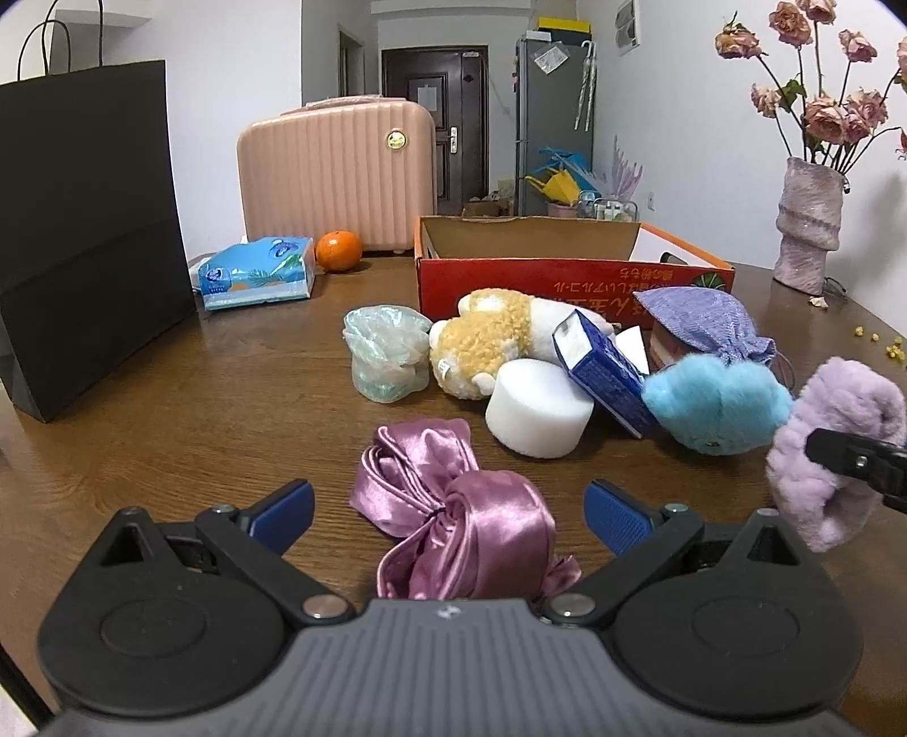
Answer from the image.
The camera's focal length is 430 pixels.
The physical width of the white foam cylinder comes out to 0.056 m.
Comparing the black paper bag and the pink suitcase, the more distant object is the pink suitcase.
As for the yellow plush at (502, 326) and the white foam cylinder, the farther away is the yellow plush.
